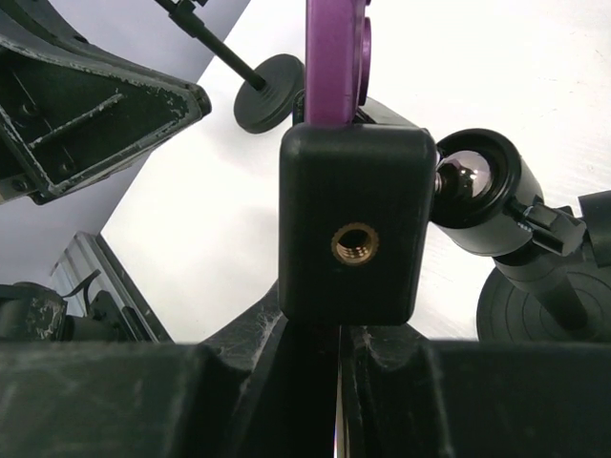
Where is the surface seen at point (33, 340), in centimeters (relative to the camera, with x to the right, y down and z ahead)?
(-26.7, 11.0, 41.9)

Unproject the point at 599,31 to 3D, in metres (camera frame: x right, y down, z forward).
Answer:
(0.225, -0.152, 0.298)

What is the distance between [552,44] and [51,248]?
0.767 metres

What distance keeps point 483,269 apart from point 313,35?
0.258 meters

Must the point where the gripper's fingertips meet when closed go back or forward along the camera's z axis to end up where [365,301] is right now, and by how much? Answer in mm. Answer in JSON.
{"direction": "back", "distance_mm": 76}

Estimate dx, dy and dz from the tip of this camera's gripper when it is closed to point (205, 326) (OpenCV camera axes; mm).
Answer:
(-111, 86, 293)

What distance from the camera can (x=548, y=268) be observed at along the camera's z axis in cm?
17.0

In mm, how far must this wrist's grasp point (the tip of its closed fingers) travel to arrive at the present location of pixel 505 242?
69

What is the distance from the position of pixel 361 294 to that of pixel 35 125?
0.625 feet

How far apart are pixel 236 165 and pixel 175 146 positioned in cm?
17.9

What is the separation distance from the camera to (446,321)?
0.939 ft

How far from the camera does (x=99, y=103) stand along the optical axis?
0.189 meters

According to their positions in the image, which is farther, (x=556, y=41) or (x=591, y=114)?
(x=556, y=41)

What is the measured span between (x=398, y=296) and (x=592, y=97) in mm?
302

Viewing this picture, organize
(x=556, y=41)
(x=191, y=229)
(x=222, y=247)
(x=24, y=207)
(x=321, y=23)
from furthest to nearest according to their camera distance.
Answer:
(x=24, y=207) → (x=191, y=229) → (x=222, y=247) → (x=556, y=41) → (x=321, y=23)

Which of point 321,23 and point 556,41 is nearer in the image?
point 321,23

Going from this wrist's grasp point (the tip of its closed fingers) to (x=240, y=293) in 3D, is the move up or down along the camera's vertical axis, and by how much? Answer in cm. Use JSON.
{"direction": "down", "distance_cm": 4.9}

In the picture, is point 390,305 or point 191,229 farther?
point 191,229

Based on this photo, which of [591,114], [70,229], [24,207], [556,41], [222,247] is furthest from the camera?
[70,229]

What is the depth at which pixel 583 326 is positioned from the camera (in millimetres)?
229

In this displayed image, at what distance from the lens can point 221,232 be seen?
1.606 ft

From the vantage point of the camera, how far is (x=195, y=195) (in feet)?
1.829

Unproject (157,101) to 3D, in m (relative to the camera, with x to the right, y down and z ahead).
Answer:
(-0.065, -0.056, 0.183)

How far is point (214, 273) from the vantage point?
0.468 meters

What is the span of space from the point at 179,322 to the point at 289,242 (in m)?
0.438

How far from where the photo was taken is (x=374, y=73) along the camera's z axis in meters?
0.434

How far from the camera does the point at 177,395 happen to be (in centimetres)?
3.2
